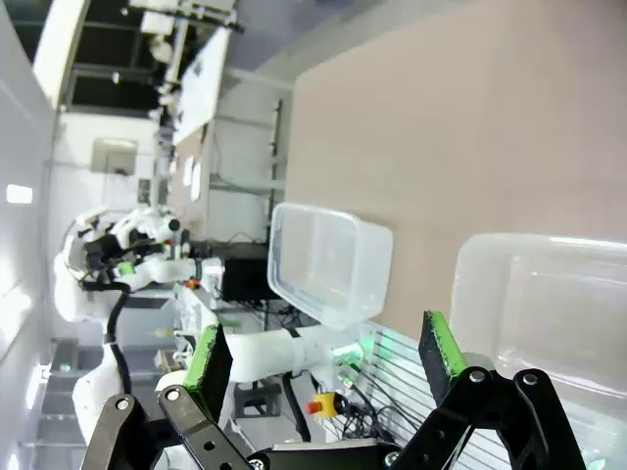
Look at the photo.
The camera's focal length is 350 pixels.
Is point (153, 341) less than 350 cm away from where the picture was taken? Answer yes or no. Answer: no
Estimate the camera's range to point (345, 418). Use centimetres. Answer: 95.3
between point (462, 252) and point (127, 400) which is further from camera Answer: point (462, 252)
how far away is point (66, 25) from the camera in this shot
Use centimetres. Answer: 305.7
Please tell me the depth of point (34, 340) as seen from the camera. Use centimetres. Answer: 331.5
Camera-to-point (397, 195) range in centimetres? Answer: 64.4
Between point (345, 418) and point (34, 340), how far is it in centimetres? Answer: 431.9
